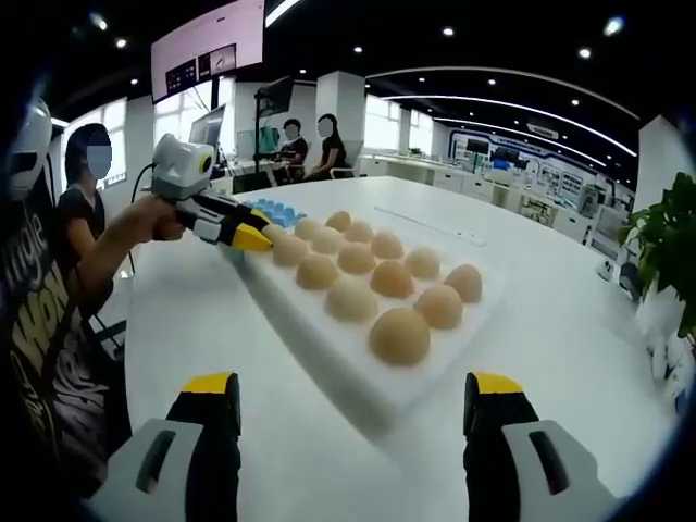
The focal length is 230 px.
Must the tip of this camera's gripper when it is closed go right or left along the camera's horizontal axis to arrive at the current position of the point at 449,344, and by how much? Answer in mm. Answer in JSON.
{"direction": "right", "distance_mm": 60}

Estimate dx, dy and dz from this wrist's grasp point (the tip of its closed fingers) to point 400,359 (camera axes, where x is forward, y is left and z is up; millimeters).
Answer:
(7, -20, -1)

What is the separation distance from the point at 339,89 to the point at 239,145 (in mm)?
2095

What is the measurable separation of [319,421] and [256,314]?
0.426 ft

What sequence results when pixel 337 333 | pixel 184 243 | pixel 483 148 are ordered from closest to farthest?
pixel 337 333
pixel 184 243
pixel 483 148

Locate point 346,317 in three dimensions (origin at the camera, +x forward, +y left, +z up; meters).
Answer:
(0.172, 0.004, -0.036)

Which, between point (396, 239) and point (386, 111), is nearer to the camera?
point (396, 239)

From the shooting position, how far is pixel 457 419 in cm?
12.8

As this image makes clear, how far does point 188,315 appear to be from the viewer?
0.667 feet

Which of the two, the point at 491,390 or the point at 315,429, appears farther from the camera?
the point at 315,429

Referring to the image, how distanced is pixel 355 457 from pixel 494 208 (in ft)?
3.23

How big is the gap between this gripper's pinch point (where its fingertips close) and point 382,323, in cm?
2.9

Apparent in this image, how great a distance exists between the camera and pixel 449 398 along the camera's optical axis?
145mm

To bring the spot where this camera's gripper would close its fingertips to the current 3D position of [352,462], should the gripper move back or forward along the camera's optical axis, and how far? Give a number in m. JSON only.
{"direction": "back", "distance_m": 0.024}

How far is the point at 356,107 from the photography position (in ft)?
12.22

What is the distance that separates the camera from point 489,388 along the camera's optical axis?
0.08 metres

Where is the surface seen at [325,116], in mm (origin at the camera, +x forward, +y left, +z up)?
(2031, 274, 1614)

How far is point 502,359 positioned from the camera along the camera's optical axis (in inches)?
6.83

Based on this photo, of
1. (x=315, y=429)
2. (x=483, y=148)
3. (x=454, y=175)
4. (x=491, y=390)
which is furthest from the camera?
(x=483, y=148)

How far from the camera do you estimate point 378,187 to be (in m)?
0.89

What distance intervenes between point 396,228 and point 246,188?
192.6 centimetres

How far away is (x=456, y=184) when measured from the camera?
240.3 cm

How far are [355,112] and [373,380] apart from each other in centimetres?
483.2

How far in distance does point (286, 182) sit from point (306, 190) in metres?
1.70

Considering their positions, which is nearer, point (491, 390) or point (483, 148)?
point (491, 390)

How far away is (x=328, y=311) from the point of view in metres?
0.18

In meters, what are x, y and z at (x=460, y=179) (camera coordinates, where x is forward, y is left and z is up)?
(2.348, -1.286, 1.057)
